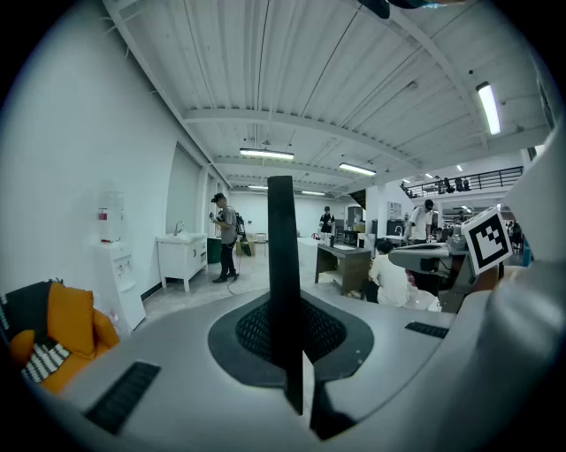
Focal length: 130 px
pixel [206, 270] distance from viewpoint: 2.58m
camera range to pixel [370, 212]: 5.09m
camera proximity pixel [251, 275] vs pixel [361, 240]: Pixel [251, 275]
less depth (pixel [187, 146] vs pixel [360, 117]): Pixel [360, 117]
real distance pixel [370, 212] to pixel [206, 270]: 6.09m
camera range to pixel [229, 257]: 2.24m
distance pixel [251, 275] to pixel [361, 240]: 4.24m
